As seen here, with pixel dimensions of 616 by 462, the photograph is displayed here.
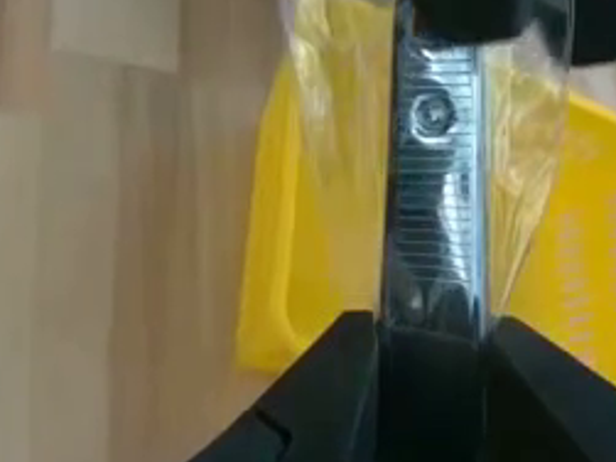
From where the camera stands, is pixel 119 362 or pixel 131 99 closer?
pixel 119 362

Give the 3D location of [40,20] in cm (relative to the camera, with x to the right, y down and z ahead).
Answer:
(-8.2, -6.5, 25.2)

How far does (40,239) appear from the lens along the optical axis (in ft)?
0.740

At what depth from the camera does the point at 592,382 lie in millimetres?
81

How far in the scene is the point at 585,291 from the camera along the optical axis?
29.1 cm

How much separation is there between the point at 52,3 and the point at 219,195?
8.0 cm

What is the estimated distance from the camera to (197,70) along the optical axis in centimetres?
27.3

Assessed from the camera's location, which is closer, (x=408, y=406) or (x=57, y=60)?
(x=408, y=406)

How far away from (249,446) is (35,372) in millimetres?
158

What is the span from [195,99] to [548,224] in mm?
146

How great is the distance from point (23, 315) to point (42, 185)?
3.9cm

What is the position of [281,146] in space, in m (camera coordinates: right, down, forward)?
(-0.007, -0.023, 0.220)

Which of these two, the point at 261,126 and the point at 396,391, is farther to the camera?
the point at 261,126

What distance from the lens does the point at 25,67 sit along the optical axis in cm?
24.3

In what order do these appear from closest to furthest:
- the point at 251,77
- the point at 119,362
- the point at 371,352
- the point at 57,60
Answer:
the point at 371,352 → the point at 119,362 → the point at 57,60 → the point at 251,77

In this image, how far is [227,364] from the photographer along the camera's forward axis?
0.237 meters

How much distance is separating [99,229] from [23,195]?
2.3 cm

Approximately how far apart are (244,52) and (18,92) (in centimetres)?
8.0

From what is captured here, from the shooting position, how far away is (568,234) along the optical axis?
0.304 metres

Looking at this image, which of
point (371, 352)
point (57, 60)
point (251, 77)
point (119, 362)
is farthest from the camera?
point (251, 77)

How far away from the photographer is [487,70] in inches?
4.24

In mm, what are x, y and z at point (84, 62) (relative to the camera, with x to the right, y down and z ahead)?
(-69, -53, 254)

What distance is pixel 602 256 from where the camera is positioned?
0.289m
